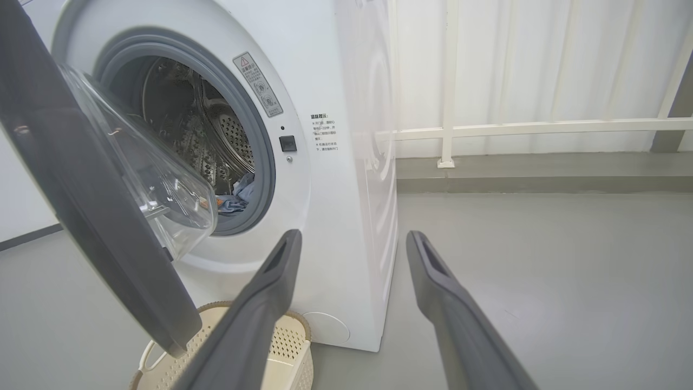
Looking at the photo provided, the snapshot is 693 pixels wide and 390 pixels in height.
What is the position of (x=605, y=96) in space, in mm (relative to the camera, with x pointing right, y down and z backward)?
(942, -353, -880)

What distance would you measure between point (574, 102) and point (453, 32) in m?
0.514

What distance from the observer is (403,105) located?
3.490ft

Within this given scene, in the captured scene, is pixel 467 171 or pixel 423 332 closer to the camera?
pixel 423 332

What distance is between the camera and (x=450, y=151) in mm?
1056

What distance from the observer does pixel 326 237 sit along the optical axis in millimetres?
400

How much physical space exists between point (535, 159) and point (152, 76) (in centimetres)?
127.5

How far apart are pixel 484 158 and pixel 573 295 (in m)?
0.673

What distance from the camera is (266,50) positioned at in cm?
29.2

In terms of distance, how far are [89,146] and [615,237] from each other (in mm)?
1117

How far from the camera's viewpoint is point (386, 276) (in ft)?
1.942

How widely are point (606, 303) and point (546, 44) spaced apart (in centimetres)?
81.8

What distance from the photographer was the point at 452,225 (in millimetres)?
897

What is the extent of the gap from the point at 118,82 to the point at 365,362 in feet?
2.155

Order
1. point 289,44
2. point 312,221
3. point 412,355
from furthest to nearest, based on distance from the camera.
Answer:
point 412,355 → point 312,221 → point 289,44

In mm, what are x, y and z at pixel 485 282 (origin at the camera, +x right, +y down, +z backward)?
(368, 221, -662)

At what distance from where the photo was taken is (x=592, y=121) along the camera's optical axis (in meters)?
0.901

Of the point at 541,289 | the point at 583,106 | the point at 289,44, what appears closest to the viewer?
the point at 289,44

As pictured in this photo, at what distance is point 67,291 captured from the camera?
2.880 feet

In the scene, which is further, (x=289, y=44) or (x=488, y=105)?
(x=488, y=105)

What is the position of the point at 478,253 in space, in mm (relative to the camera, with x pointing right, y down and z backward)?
(401, 169, -758)

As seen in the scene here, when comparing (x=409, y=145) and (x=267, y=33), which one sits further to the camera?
(x=409, y=145)

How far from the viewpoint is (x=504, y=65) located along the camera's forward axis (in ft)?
2.995
